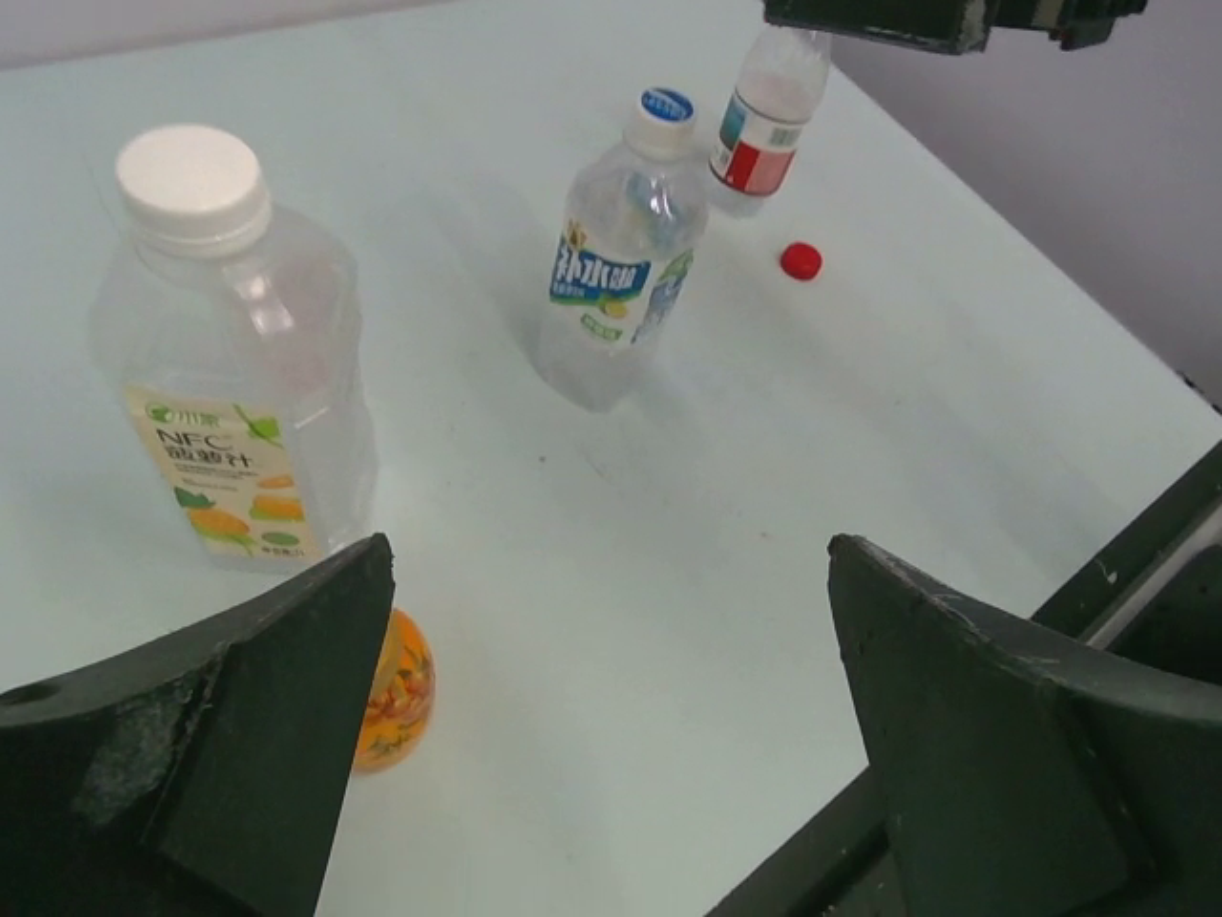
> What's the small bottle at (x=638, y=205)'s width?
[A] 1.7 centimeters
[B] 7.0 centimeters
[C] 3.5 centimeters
[B] 7.0 centimeters
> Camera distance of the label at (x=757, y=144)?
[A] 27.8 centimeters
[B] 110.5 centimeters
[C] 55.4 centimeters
[C] 55.4 centimeters
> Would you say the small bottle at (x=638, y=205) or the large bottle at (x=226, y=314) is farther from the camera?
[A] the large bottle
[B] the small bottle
[B] the small bottle
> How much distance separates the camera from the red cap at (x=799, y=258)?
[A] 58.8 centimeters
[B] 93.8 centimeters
[A] 58.8 centimeters
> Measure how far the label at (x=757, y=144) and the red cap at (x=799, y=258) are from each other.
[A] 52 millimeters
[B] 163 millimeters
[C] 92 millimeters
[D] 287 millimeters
[C] 92 millimeters
